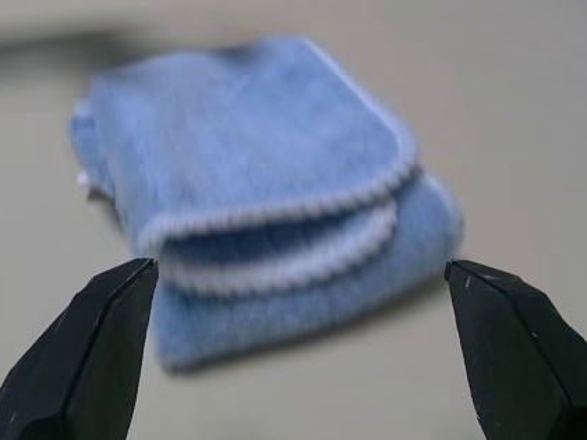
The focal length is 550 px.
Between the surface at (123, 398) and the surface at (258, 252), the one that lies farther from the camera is the surface at (258, 252).
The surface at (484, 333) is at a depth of eleven centimetres.
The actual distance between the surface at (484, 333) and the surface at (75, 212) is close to nineteen centimetres.
